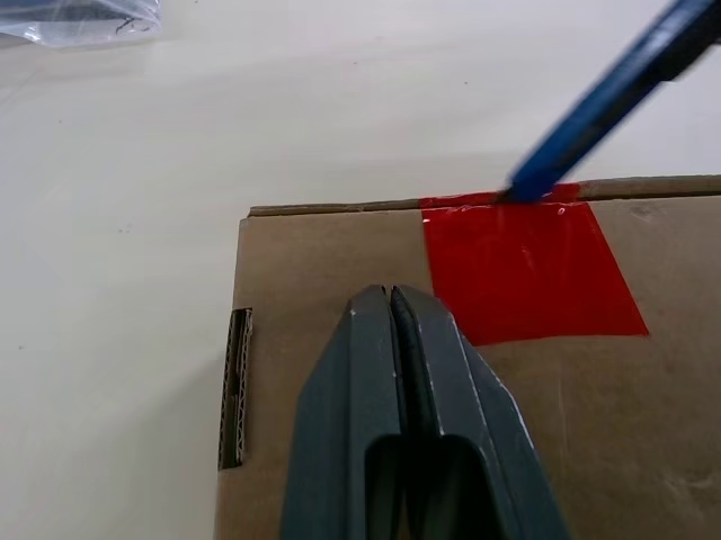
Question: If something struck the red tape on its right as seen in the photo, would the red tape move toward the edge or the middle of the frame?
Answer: the middle

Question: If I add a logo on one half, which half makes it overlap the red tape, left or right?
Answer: right

